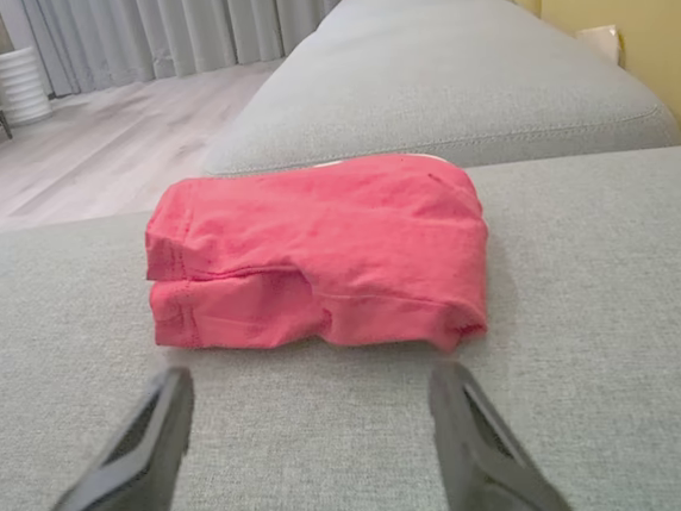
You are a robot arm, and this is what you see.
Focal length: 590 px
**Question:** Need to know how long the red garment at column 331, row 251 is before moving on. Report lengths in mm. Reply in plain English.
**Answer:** End to end, the red garment at column 331, row 251 spans about 148 mm.

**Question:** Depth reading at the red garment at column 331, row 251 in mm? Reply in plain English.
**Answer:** The red garment at column 331, row 251 sits 233 mm from the camera.

